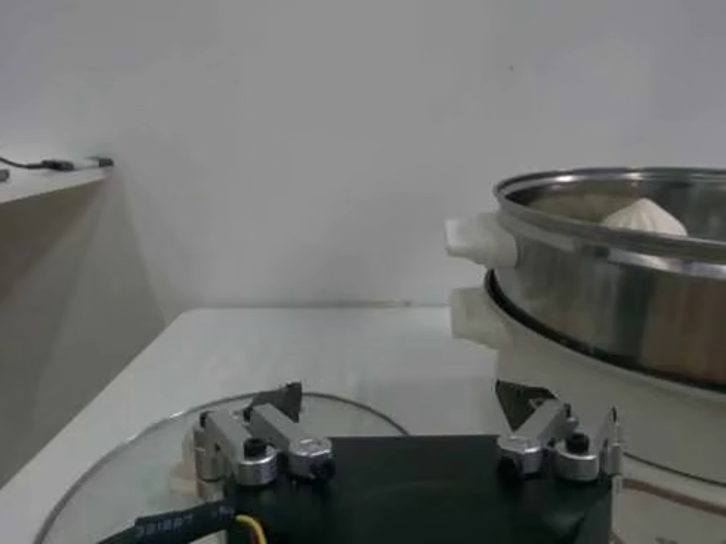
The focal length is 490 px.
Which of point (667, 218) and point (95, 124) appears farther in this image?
point (95, 124)

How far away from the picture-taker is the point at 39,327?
776mm

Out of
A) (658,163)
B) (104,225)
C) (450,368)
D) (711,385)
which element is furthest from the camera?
(104,225)

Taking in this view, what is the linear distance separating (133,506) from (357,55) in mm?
547

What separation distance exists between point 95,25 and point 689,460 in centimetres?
77.0

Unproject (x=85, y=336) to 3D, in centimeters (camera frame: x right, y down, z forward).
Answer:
(-44.1, 10.2, 77.6)

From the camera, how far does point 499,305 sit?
33.7 cm

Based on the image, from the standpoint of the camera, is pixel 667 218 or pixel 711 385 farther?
pixel 667 218

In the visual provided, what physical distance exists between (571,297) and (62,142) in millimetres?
708

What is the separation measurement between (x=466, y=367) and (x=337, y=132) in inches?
13.77

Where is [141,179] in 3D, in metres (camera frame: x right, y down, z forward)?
(-0.314, -0.131, 0.696)

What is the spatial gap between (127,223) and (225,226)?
14.5 cm

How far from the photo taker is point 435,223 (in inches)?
27.04

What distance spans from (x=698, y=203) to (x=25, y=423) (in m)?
1.024

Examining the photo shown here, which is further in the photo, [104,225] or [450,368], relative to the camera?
[104,225]

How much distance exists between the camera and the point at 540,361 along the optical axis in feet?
0.989

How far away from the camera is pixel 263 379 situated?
1.770ft

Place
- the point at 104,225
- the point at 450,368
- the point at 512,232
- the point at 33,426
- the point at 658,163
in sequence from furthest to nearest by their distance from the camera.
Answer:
the point at 33,426, the point at 104,225, the point at 658,163, the point at 450,368, the point at 512,232

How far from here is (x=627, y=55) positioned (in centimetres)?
59.5

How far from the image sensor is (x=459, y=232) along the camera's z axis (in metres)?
0.345

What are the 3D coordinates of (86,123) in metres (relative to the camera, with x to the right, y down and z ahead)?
(-0.381, -0.205, 0.677)

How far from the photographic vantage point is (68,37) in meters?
0.643

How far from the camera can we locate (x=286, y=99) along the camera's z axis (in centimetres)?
64.9
